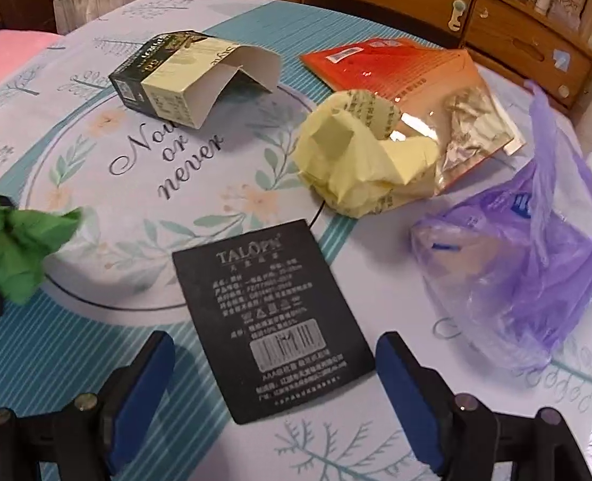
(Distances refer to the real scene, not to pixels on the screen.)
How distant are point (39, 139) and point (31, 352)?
146mm

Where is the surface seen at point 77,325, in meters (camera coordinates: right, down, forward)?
(-0.085, 0.033, 0.104)

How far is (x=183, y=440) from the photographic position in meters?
0.088

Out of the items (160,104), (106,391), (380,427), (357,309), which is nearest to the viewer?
(106,391)

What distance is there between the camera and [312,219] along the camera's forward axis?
0.451 feet

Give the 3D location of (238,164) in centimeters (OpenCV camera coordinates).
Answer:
(-2.7, -3.7, 15.2)

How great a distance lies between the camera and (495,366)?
0.107 metres

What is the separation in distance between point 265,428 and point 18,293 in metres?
0.098

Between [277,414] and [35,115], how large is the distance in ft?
0.843

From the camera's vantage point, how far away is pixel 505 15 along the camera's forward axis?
450 millimetres

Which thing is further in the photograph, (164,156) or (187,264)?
(164,156)

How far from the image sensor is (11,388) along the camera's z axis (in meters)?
0.084

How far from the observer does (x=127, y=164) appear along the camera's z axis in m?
0.149

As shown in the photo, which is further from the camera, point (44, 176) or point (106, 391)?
point (44, 176)

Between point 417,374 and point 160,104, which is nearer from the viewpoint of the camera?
point 417,374

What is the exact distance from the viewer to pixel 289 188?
0.145 meters

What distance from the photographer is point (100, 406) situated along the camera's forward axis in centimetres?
6.4

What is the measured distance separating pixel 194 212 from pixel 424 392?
0.366ft

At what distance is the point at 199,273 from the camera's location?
0.393ft

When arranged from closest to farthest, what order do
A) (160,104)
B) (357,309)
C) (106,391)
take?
(106,391), (357,309), (160,104)

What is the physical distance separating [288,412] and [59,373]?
8.8cm

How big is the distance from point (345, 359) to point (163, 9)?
1.334 feet

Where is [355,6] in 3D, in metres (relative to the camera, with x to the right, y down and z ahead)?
(0.158, -0.578, 0.644)
